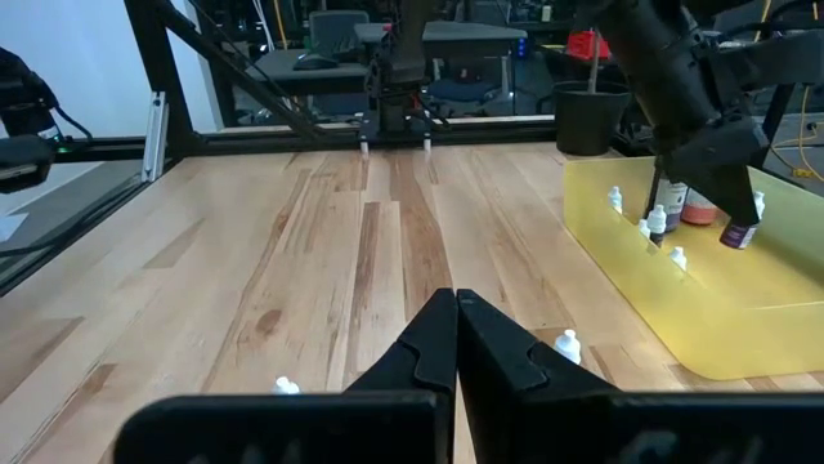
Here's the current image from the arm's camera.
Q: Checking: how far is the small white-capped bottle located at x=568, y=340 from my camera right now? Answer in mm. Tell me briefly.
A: Around 252 millimeters.
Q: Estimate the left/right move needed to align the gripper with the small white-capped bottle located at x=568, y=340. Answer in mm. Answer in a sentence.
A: My estimate is 82 millimeters right.
